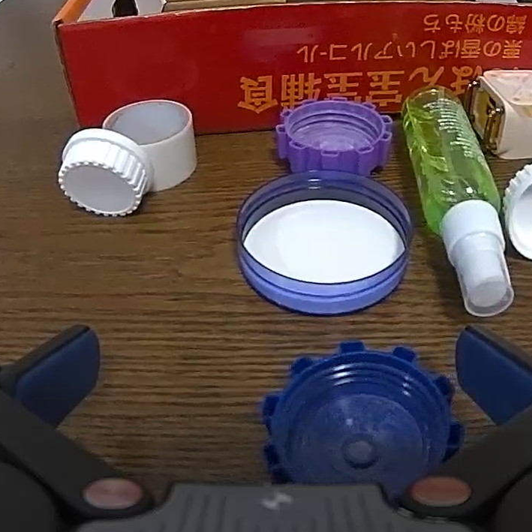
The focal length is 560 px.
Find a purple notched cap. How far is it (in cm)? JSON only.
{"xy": [335, 136], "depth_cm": 26.2}
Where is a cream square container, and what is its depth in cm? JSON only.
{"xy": [521, 112], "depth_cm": 25.9}
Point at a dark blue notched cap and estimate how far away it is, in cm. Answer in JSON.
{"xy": [358, 416], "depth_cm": 13.7}
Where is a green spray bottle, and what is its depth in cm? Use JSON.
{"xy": [452, 188], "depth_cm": 21.4}
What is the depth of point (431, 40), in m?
0.275
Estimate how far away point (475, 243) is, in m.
0.191
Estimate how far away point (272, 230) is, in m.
0.234
